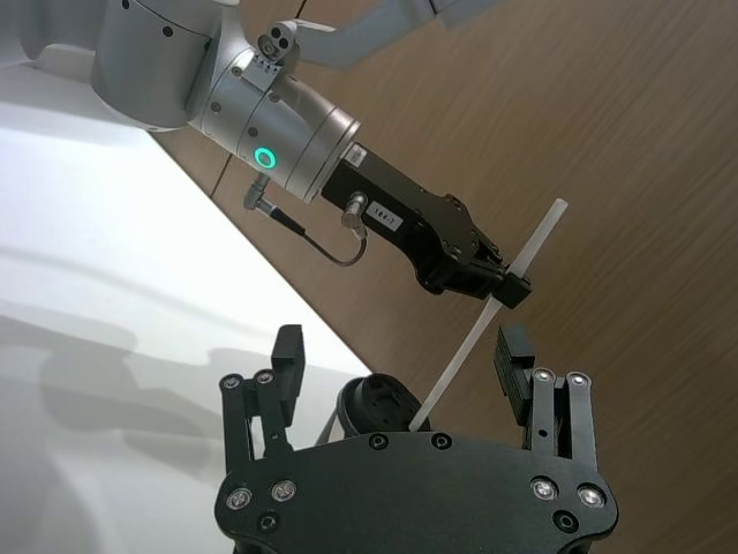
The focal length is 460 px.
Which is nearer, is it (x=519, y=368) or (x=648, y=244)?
(x=519, y=368)

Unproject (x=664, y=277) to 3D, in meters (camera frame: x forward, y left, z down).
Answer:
(0.418, -0.274, 0.001)

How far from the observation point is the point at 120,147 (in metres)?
0.731

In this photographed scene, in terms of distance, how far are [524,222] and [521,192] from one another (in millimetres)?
32

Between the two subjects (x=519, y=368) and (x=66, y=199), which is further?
(x=66, y=199)

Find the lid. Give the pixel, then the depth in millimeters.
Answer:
(375, 406), 373 millimeters

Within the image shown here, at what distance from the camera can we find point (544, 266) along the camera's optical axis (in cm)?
47.5

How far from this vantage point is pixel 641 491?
1.427ft

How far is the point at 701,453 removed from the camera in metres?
0.408

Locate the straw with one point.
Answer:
[457, 359]

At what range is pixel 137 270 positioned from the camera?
0.514m

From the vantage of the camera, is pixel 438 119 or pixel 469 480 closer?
pixel 469 480

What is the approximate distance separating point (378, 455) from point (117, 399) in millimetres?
340

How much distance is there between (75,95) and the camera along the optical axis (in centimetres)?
78.9

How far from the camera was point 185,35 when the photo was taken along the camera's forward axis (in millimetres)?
233

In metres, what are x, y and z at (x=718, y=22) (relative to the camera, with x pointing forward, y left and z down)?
(0.392, -0.303, -0.221)

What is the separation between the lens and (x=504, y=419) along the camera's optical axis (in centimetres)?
50.4

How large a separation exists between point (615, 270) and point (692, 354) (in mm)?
100

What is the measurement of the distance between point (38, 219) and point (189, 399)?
0.911ft
